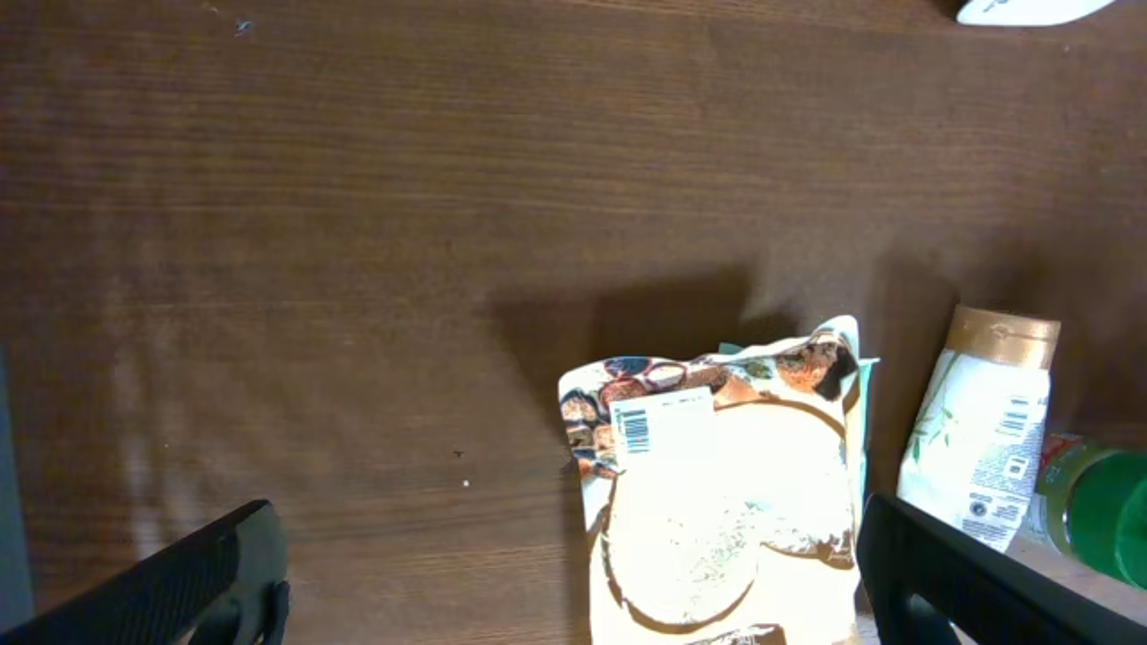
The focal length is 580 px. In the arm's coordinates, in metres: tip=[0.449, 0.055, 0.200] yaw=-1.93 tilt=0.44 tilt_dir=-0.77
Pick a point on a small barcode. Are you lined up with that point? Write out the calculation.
Small barcode: pixel (635, 421)
Going straight down, the gripper lands at: (499, 366)
Offset right in the image ≈ 0.063 m
Offset up in the image ≈ -0.023 m
Image right, in the arm's axes = (cos(yaw), sin(yaw)) = (cos(-1.93), sin(-1.93)) = (-0.352, -0.936)
Image up, in the arm's axes = (-sin(yaw), cos(yaw)) = (0.936, -0.352)
Move = offset right · image right + offset up · image up = 0.063 · (-0.352, -0.936) + (-0.023) · (0.936, -0.352) = (-0.044, -0.051) m
Goal = tip + move = (0.449, 0.055) + (-0.044, -0.051) = (0.405, 0.004) m
Length of the move = √((-0.044)² + (-0.051)²) = 0.067 m
Lined up (within 0.02 m)? 0.067 ≥ 0.02, so no
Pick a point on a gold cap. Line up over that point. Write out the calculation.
Gold cap: pixel (997, 337)
Going straight down, the gripper lands at: (499, 366)
Offset right in the image ≈ 0.260 m
Offset up in the image ≈ 0.016 m
Image right, in the arm's axes = (cos(yaw), sin(yaw)) = (cos(-1.93), sin(-1.93)) = (-0.352, -0.936)
Image up, in the arm's axes = (-sin(yaw), cos(yaw)) = (0.936, -0.352)
Move = offset right · image right + offset up · image up = 0.260 · (-0.352, -0.936) + 0.016 · (0.936, -0.352) = (-0.077, -0.249) m
Goal = tip + move = (0.449, 0.055) + (-0.077, -0.249) = (0.372, -0.194) m
Length of the move = √((-0.077)² + (-0.249)²) = 0.261 m
Already lined up (within 0.02 m)? 0.261 ≥ 0.02, so no
